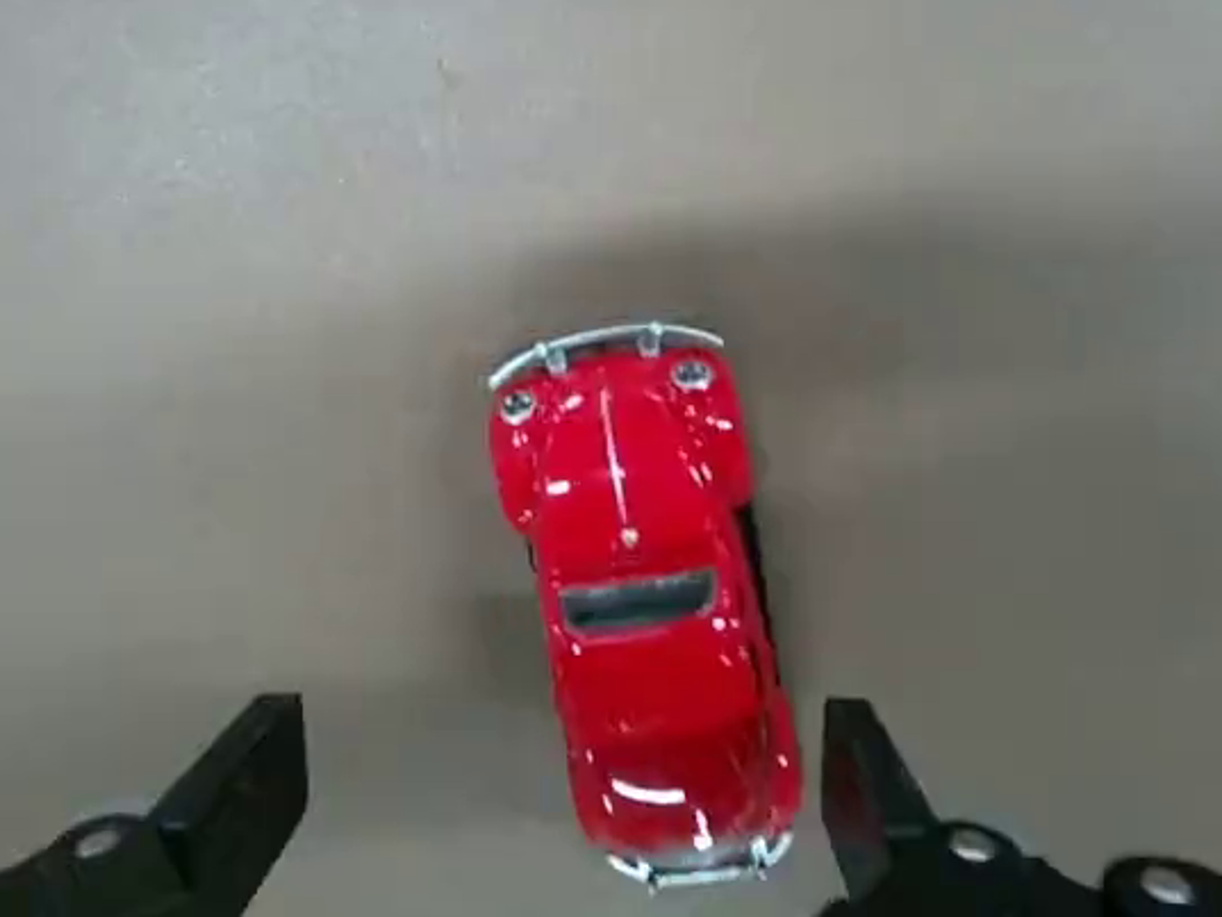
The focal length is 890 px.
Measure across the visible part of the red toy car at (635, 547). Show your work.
Real size ≈ 11.0 cm
Endpoints: (597, 331), (695, 883)
Size in the image = √((695 − 597)² + (883 − 331)²) = 561 px
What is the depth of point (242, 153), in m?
0.16
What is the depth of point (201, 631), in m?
0.19
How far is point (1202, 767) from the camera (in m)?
0.19
